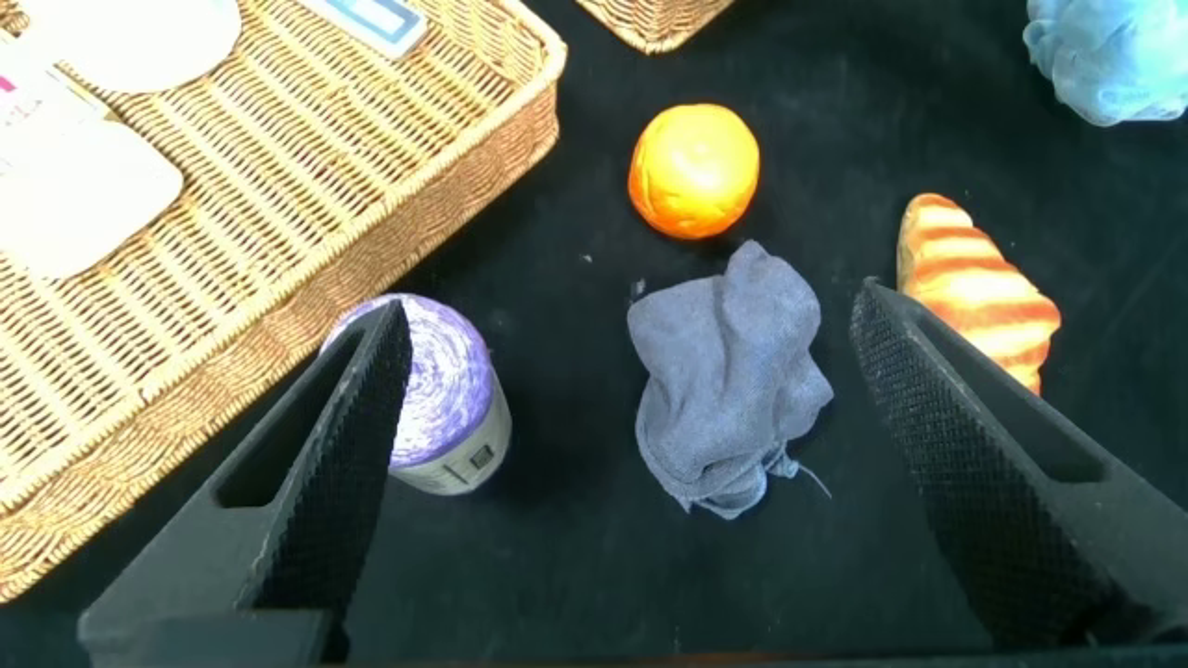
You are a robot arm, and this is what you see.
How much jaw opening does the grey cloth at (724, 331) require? 4 inches
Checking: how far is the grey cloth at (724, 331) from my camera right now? 11 inches
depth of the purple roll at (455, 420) 8 inches
